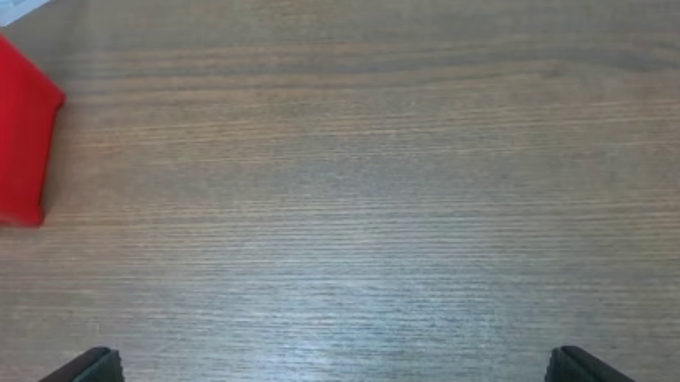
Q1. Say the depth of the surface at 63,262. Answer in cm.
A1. 26.9 cm

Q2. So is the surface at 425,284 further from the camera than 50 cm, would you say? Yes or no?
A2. no

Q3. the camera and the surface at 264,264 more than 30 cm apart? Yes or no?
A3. no

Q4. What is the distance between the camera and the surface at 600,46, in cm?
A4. 27.6 cm

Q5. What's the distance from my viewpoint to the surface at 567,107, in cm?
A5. 26.7 cm

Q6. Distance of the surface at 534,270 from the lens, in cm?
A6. 24.1 cm

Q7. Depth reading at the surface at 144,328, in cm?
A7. 25.3 cm

